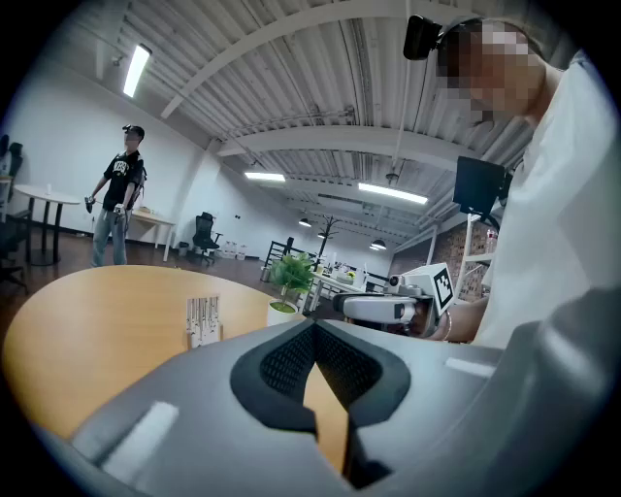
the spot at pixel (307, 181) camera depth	4.02 meters.
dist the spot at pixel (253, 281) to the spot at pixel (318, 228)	2.62 meters.
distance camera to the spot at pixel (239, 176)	3.84 meters.
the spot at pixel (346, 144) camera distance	1.85 meters.
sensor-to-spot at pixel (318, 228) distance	4.76 meters.
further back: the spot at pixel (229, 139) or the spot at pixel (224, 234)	The spot at pixel (224, 234).
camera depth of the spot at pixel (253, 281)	3.21 meters.
